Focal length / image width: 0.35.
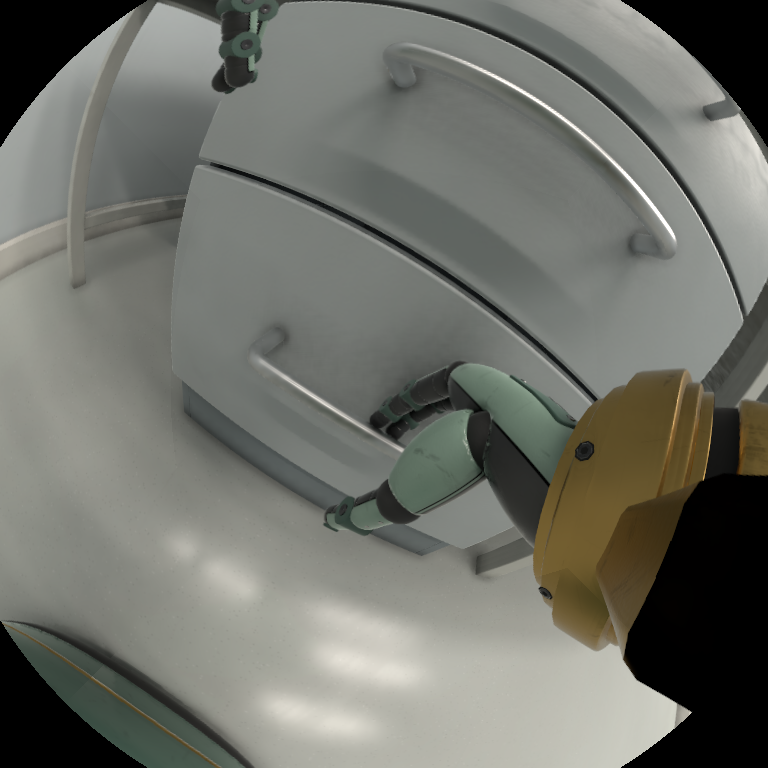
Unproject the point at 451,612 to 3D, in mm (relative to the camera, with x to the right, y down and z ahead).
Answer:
(107, 363, 315)

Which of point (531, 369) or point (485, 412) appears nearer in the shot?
point (485, 412)

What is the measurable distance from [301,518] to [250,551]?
0.089 meters

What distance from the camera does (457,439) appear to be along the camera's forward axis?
7.5 cm

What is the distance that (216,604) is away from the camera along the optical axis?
0.196 metres

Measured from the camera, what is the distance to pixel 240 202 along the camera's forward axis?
142 mm

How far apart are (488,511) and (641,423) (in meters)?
0.255

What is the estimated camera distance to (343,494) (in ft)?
1.052

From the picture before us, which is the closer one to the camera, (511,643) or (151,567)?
(151,567)

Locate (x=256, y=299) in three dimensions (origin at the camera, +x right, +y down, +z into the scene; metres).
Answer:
(-0.095, -0.063, 0.181)

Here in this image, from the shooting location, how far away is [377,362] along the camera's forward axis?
18.3 centimetres

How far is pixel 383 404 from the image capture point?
16.8 centimetres

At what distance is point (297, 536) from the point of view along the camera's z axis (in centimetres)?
31.4

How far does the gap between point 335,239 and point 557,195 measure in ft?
0.427

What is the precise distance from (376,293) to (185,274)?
0.181m

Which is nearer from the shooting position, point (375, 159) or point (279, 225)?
point (375, 159)

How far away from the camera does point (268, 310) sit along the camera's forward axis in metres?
0.184

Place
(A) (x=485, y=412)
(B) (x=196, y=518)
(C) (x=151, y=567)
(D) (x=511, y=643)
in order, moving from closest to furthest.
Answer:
1. (A) (x=485, y=412)
2. (C) (x=151, y=567)
3. (B) (x=196, y=518)
4. (D) (x=511, y=643)

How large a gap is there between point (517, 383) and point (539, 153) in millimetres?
126

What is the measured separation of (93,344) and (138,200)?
0.692 m

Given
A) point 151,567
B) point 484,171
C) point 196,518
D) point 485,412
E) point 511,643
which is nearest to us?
point 485,412

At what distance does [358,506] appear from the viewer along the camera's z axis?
101 mm

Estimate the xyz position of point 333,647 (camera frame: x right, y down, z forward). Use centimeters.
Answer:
(-6.2, 32.6, 21.9)
